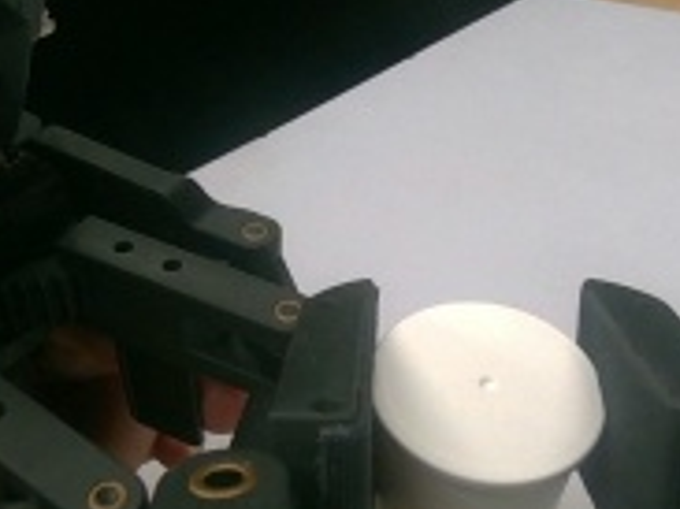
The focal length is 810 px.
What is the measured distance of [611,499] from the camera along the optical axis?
0.084 metres

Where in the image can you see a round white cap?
[488,391]

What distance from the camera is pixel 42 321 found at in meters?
0.155

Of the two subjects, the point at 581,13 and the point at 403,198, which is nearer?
the point at 403,198

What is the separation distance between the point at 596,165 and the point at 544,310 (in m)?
0.109

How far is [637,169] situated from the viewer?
14.93 inches

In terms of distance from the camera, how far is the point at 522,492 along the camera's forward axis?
79mm

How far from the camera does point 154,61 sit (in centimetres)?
85.0

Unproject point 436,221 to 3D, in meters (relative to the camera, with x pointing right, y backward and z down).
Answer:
(0.048, -0.394, -0.016)

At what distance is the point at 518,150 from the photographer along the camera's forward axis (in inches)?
16.76

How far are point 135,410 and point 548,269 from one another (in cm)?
21.3

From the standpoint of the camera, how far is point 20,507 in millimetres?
110

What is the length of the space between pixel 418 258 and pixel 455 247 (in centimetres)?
1.8

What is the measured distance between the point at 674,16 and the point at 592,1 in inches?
2.85

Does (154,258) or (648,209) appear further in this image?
(648,209)

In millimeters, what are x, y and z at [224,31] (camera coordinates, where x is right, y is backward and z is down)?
(-123, -901, -241)

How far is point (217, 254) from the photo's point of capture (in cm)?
15.7

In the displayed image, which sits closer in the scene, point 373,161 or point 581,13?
point 373,161
